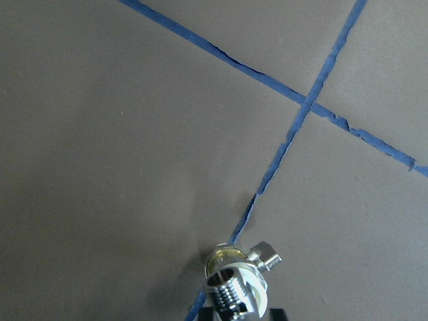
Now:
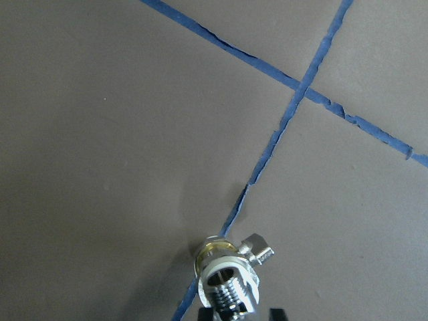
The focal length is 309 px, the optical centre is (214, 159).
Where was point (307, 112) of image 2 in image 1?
[313, 125]
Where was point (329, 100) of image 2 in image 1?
[334, 114]
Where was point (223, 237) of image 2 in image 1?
[233, 245]
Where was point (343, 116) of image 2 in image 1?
[347, 129]
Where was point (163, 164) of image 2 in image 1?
[176, 174]
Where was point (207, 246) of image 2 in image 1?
[217, 253]
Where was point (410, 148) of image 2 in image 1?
[413, 160]
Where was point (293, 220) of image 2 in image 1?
[300, 229]
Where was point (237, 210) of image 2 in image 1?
[245, 219]
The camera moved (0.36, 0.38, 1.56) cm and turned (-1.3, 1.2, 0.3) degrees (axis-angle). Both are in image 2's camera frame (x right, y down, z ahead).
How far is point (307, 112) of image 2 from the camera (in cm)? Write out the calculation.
Same point in image 1: (313, 125)
Lens distortion: small
With the camera's turn undone = (313, 125) rotated by (1.3, -1.2, -0.3) degrees = (306, 118)
Shift in y = 118 - 112 = 6 px, too small to triangulate
Depth ≈ 29.5 cm
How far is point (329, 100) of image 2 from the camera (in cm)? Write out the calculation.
Same point in image 1: (334, 114)
Lens distortion: small
With the camera's turn undone = (334, 114) rotated by (1.3, -1.2, -0.3) degrees = (327, 107)
Shift in y = 107 - 100 = 7 px, too small to triangulate
Depth ≈ 29.7 cm
